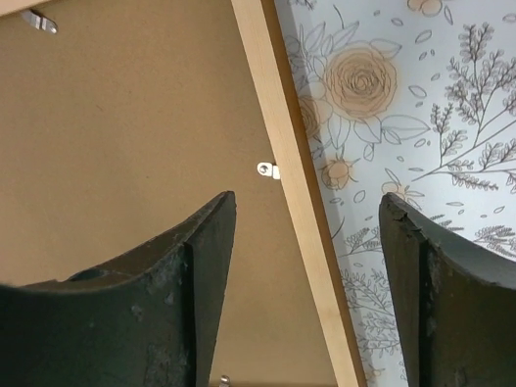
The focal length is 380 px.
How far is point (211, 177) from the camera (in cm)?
25.0
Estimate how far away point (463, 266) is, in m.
0.078
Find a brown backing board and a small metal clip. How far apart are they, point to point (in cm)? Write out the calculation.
Brown backing board: at (131, 120), depth ≈ 24.7 cm
Small metal clip: at (31, 17), depth ≈ 23.1 cm
Offset in the image plane ≈ 8.2 cm
Depth offset = 24.7 − 23.1 = 1.6 cm
Distance = √(offset in the image plane² + depth offset²) = √(8.2² + 1.6²) = 8.4 cm
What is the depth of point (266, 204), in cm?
24.8
